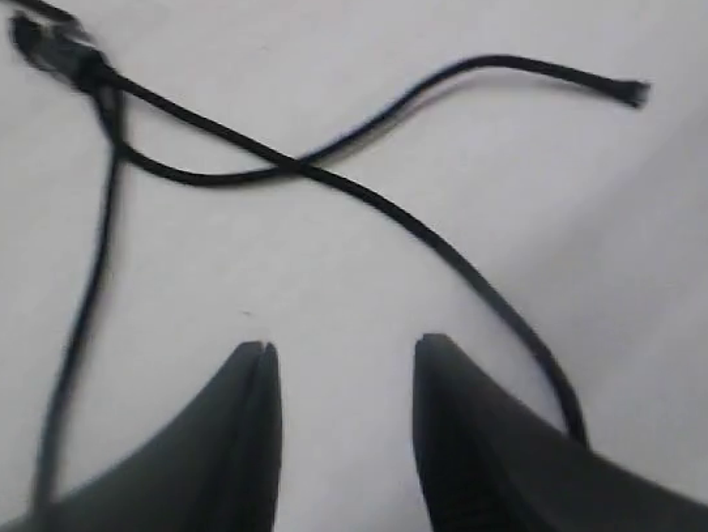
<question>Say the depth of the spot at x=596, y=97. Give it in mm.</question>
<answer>Roughly 325 millimeters.</answer>
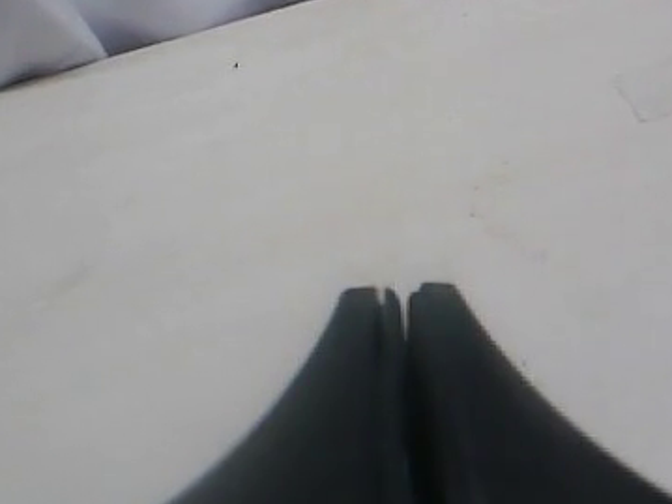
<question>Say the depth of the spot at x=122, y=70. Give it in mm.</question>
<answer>Roughly 461 millimeters.</answer>
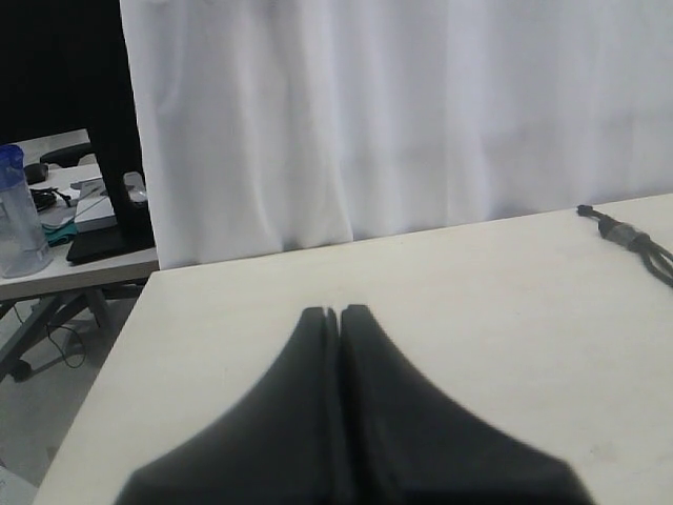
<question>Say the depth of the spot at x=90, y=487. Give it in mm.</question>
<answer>Roughly 371 millimeters.</answer>
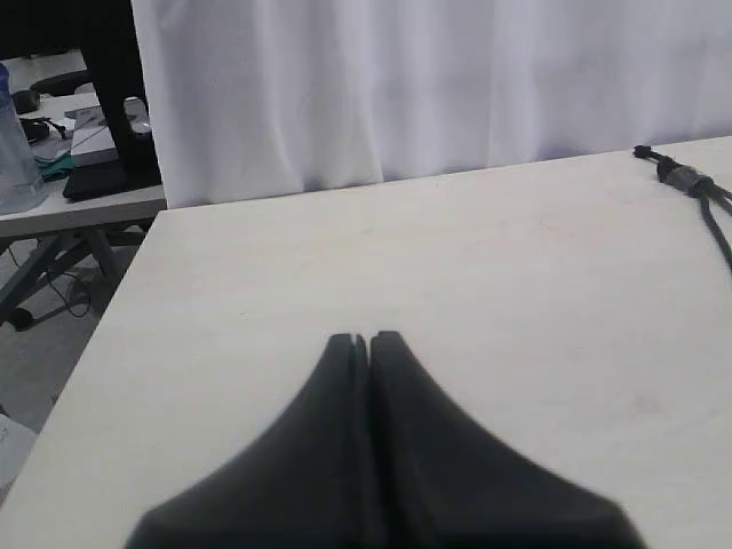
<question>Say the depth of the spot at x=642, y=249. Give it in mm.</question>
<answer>Roughly 497 millimeters.</answer>
